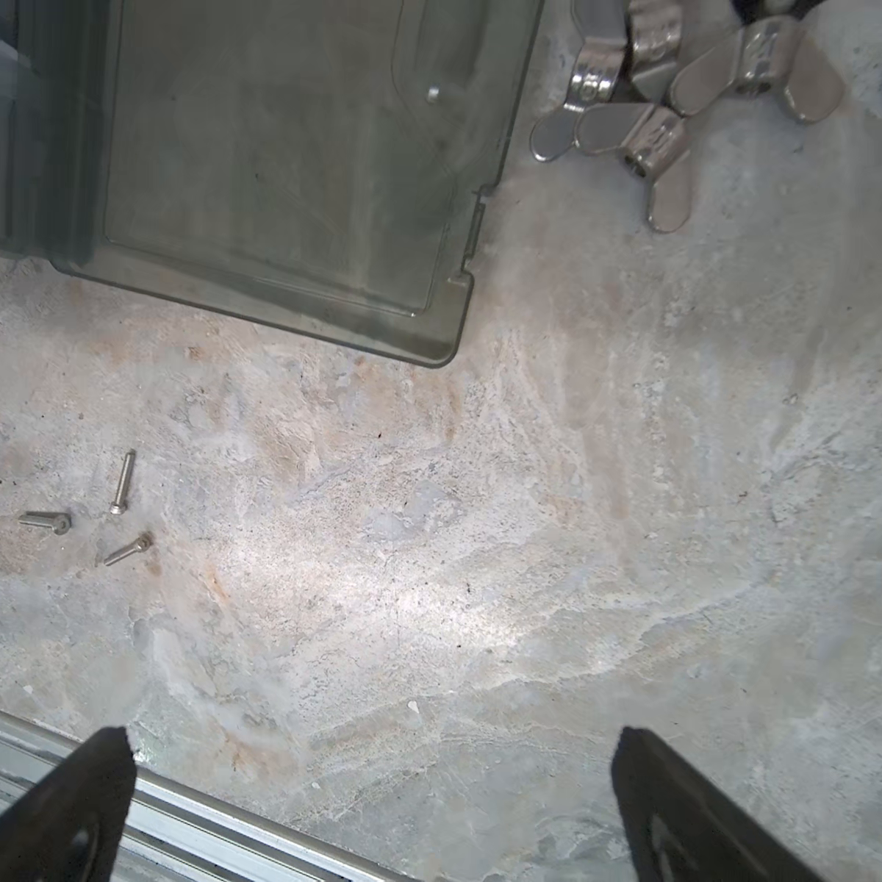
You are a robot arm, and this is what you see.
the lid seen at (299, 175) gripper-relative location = left by 3.2 cm, up by 9.8 cm, forward by 21.0 cm
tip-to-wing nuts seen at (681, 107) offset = right by 11.6 cm, up by 11.7 cm, forward by 15.4 cm
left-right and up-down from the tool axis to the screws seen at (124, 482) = left by 14.4 cm, down by 5.2 cm
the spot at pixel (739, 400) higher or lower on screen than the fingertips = higher
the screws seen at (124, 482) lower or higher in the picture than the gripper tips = higher
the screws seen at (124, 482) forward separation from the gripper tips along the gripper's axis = 20.0 cm
